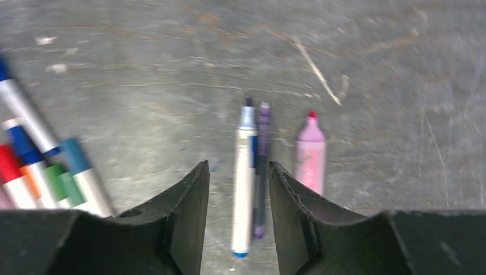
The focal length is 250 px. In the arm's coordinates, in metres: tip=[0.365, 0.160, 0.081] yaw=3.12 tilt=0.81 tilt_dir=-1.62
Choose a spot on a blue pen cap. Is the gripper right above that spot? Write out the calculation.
Blue pen cap: pixel (71, 149)
Spot straight below the gripper: (238, 153)
Error right in the image ≈ -0.143 m
Error up in the image ≈ 0.003 m
Image right, in the arm's axes = (cos(yaw), sin(yaw)) = (cos(3.12), sin(3.12)) = (-1.000, 0.022)
Image up, in the arm's axes = (-sin(yaw), cos(yaw)) = (-0.022, -1.000)
Move = error right × image right + error up × image up = -0.143 × (-1.000, 0.022) + 0.003 × (-0.022, -1.000) = (0.143, -0.006) m
Target = tip + move = (0.365, 0.160) + (0.143, -0.006) = (0.508, 0.154) m
Distance to move = √(0.143² + (-0.006)²) = 0.143 m
Lined up (within 0.02 m)? 0.143 ≥ 0.02, so no
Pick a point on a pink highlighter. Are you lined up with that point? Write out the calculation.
Pink highlighter: pixel (311, 140)
Spot straight below the gripper: (238, 153)
Error right in the image ≈ 0.061 m
Error up in the image ≈ 0.011 m
Image right, in the arm's axes = (cos(yaw), sin(yaw)) = (cos(3.12), sin(3.12)) = (-1.000, 0.022)
Image up, in the arm's axes = (-sin(yaw), cos(yaw)) = (-0.022, -1.000)
Move = error right × image right + error up × image up = 0.061 × (-1.000, 0.022) + 0.011 × (-0.022, -1.000) = (-0.061, -0.010) m
Target = tip + move = (0.365, 0.160) + (-0.061, -0.010) = (0.304, 0.150) m
Distance to move = √((-0.061)² + (-0.010)²) = 0.062 m
Lined up (within 0.02 m)? 0.062 ≥ 0.02, so no
